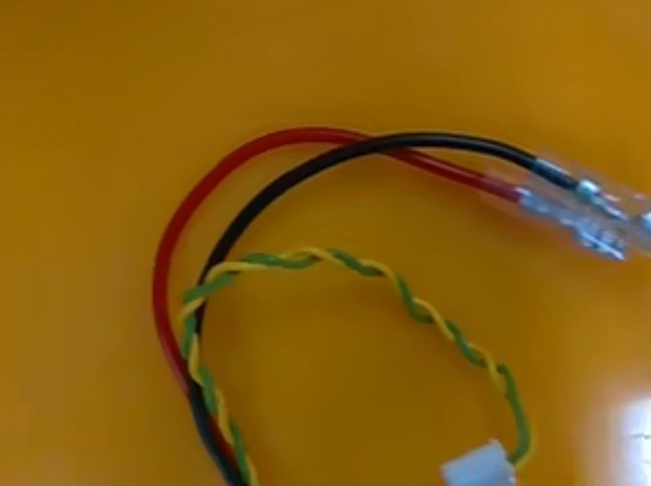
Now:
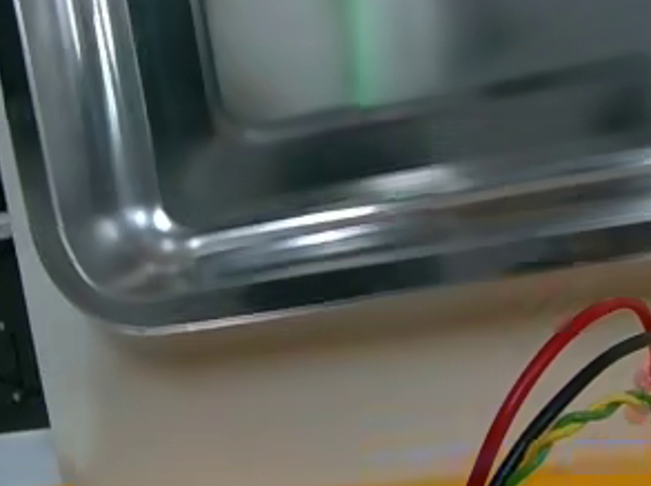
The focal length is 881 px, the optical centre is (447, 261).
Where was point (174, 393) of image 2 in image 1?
out of view
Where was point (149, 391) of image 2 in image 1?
out of view
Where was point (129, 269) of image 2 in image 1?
out of view
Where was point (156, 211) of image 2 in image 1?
out of view
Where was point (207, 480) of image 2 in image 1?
out of view
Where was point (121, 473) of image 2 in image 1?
out of view
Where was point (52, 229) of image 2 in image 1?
out of view
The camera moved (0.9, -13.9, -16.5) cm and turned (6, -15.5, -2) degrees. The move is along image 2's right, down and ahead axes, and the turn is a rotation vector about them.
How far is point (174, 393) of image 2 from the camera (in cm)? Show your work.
In image 1: out of view, so can't triangulate
Depth by eye ≈ 29.7 cm
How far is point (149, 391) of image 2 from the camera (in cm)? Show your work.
In image 1: out of view, so can't triangulate
Depth by eye ≈ 29.8 cm
